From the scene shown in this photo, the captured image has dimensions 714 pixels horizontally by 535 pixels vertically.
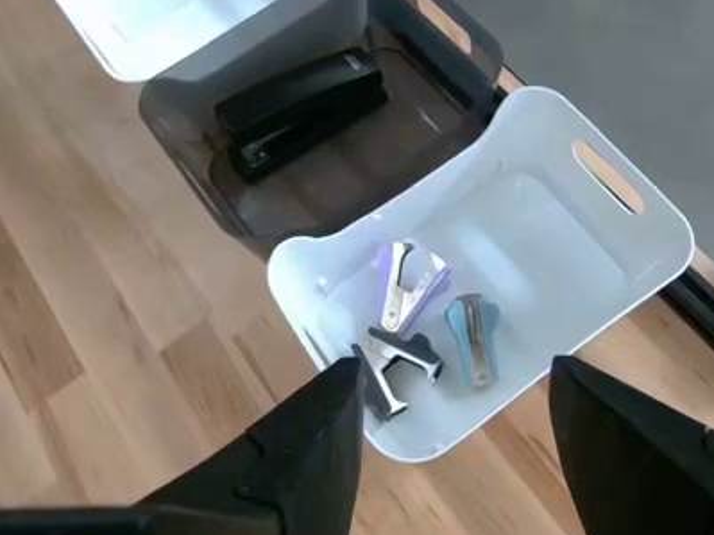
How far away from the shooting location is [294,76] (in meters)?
0.399

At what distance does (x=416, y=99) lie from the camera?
43.0 cm

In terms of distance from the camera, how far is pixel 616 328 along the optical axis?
1.146 ft

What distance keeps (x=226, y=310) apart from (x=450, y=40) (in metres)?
0.235

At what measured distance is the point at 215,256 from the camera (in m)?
0.412

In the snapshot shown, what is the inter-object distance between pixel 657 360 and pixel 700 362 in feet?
0.084

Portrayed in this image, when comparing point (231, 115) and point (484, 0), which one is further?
point (484, 0)

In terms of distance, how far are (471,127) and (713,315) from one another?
0.654 ft

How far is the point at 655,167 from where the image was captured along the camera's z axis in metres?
1.321

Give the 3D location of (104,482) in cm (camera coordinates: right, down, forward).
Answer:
(-15.4, 13.2, 36.5)

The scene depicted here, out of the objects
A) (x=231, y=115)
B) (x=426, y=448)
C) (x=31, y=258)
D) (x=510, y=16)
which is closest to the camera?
(x=426, y=448)

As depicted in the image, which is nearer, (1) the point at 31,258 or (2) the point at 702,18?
(1) the point at 31,258

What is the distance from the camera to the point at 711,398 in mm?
324

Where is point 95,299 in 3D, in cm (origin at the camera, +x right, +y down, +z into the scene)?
(-17.8, 2.2, 41.3)

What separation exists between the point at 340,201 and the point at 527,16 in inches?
54.32

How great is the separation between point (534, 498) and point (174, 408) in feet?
0.748

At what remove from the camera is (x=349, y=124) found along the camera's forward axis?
42.9 centimetres

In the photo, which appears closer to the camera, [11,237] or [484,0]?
[11,237]

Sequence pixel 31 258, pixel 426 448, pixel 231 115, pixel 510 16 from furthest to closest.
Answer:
1. pixel 510 16
2. pixel 31 258
3. pixel 231 115
4. pixel 426 448

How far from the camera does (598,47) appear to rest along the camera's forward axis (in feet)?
4.829

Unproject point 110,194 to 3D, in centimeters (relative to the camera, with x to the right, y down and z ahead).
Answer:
(-18.0, -5.4, 44.4)

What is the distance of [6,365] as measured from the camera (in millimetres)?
404

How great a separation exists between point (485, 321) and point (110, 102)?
34.5 cm
